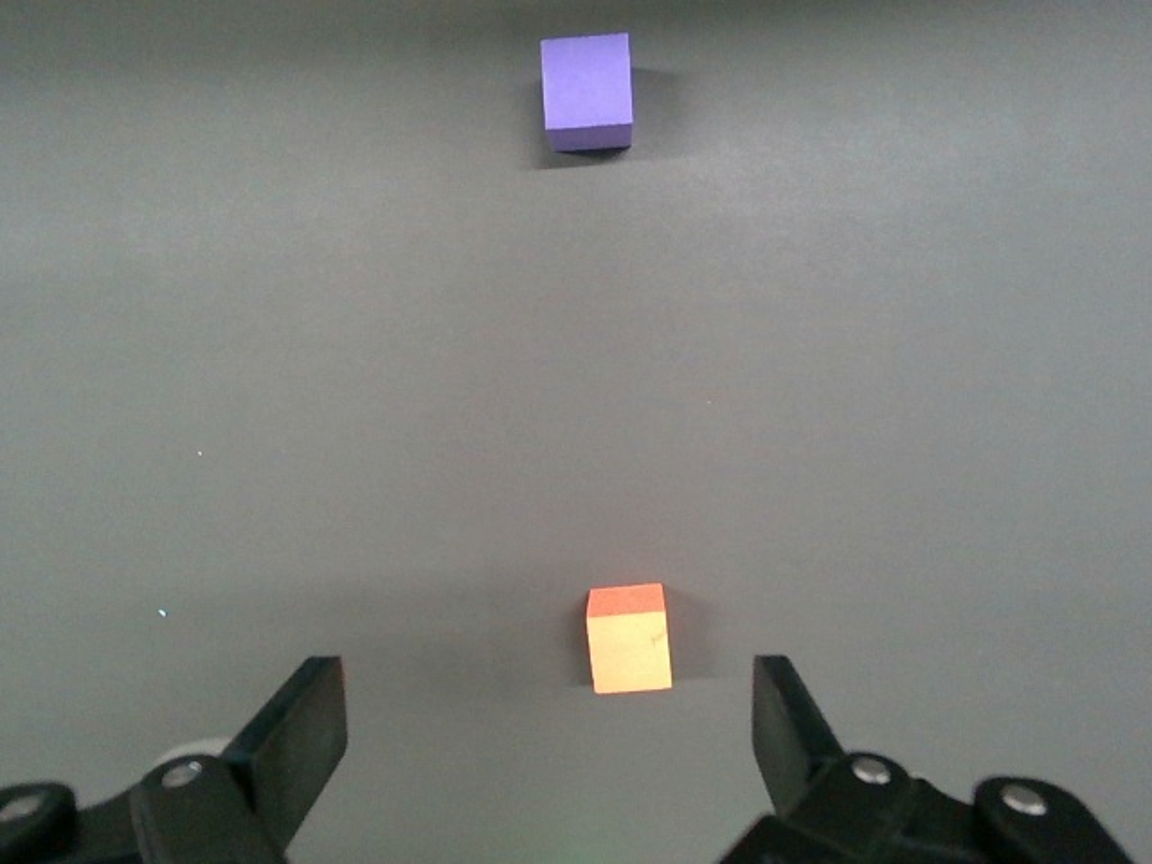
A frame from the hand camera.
The span of the purple block at (587, 90) from edge to edge is 0.062 m.
The orange block at (629, 638) is at a depth of 0.532 m.
The camera depth at the purple block at (587, 90) is 0.481 m.
The physical width of the orange block at (629, 638) comes out to 0.062 m.
